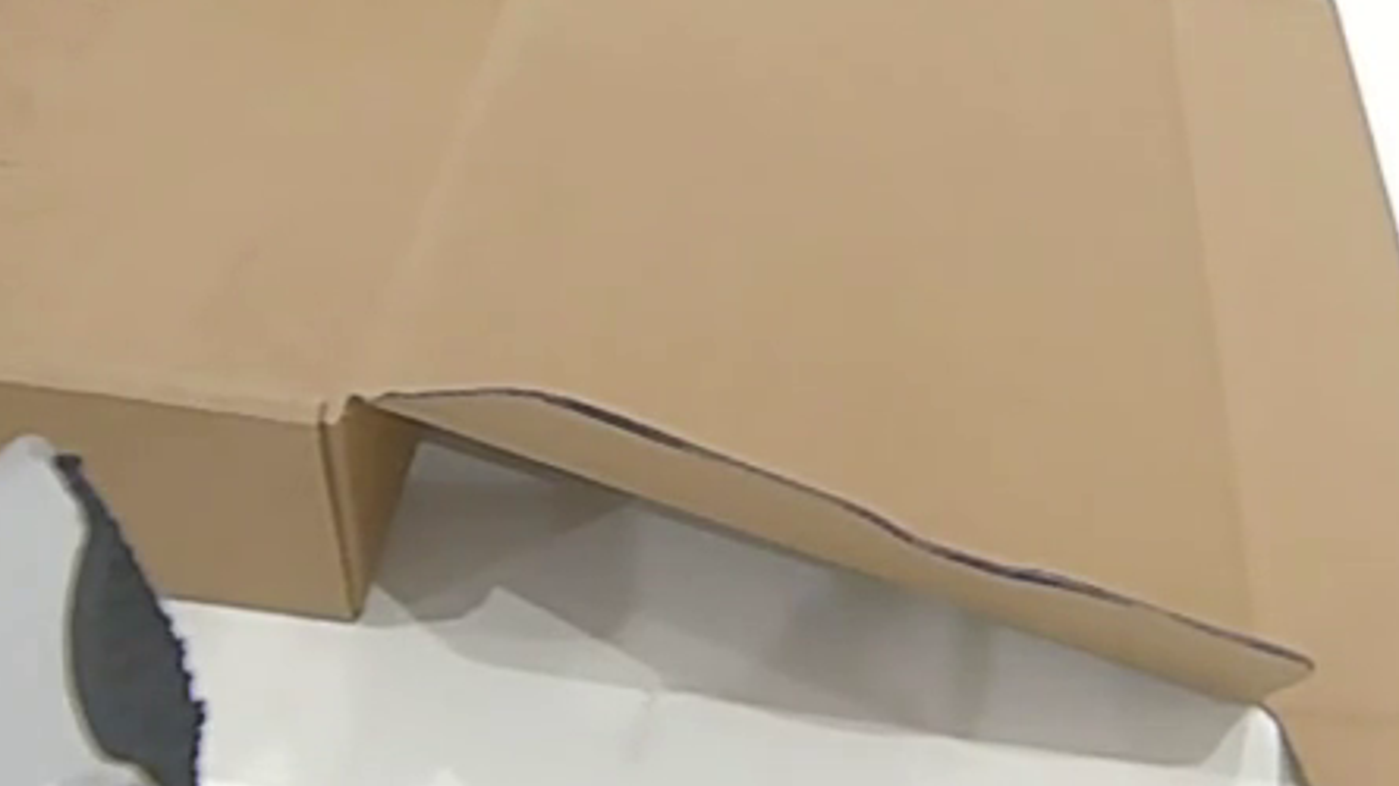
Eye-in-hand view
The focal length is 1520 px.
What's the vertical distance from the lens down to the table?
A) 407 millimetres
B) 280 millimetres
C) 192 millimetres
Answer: B
